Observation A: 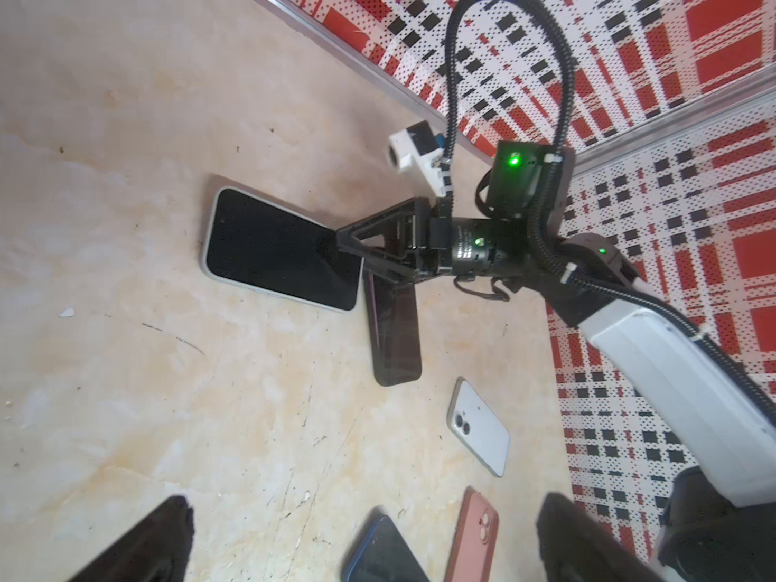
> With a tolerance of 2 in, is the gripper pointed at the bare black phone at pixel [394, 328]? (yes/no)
no
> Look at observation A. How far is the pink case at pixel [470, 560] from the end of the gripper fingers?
The gap between the jaw tips and the pink case at pixel [470, 560] is about 17.6 in.
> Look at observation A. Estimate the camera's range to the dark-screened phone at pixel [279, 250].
The estimated depth of the dark-screened phone at pixel [279, 250] from the camera is 12.9 in.
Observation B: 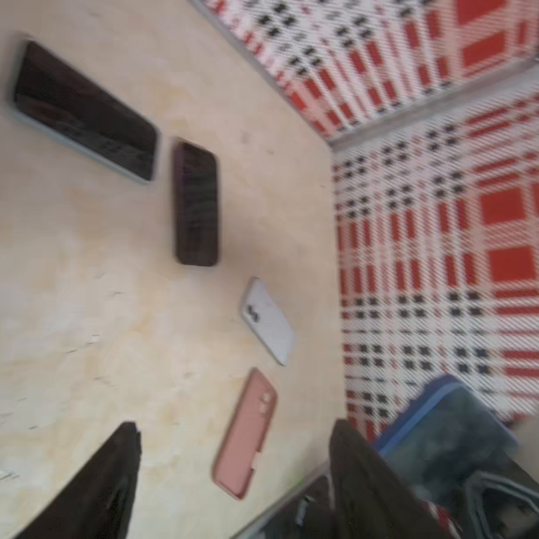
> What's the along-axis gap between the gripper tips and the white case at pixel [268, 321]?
The approach depth from the fingertips to the white case at pixel [268, 321] is about 13.7 in.
